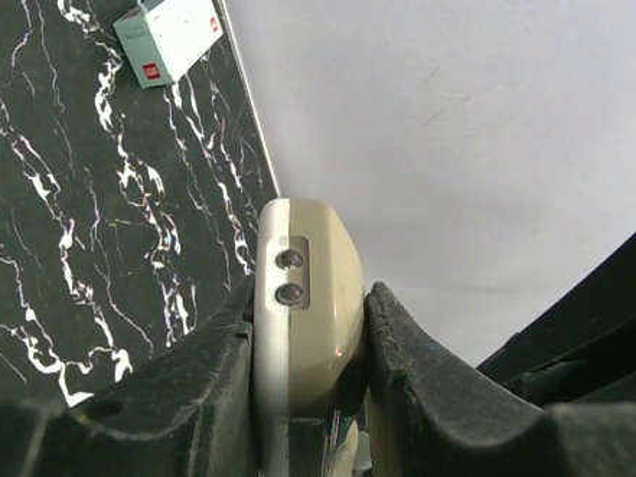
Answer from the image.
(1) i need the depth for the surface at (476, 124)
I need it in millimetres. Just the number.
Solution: 702
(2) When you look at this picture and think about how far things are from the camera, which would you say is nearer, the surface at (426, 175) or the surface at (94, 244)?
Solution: surface at (94, 244)
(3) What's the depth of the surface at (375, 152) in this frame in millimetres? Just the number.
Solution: 753
